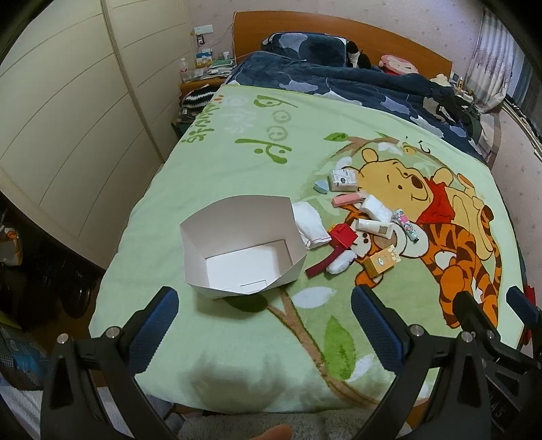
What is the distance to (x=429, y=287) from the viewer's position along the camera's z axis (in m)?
0.414

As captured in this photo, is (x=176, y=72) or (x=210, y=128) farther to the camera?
(x=176, y=72)

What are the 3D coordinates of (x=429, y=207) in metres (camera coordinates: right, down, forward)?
(0.537, -0.063, 0.527)

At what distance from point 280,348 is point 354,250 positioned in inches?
11.39

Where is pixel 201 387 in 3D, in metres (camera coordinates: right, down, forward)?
(-0.135, 0.337, 0.328)

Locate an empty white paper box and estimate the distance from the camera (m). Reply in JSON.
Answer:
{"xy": [242, 249], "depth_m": 0.486}

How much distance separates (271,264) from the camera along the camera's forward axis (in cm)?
46.9

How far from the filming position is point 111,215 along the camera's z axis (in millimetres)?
971

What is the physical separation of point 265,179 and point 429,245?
52.6 cm

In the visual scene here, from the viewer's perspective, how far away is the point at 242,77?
0.975 metres

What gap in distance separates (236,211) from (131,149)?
3.658ft

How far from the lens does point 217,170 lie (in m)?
0.600

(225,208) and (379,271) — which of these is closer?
(225,208)

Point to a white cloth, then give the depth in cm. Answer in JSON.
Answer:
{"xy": [310, 225], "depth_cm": 47.4}

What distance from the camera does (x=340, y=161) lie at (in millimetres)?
622

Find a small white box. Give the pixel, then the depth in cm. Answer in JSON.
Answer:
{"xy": [344, 179], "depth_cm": 54.9}

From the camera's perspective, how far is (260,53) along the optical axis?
1153 millimetres

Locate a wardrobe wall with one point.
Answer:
(68, 118)

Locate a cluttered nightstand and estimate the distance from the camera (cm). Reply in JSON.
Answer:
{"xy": [203, 73], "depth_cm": 130.3}

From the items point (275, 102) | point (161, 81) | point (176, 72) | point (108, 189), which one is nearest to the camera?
point (275, 102)

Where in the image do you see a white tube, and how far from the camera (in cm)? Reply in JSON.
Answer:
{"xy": [374, 227], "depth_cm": 48.7}

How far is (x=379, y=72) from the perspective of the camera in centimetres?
91.5

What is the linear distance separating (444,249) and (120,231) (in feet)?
5.112
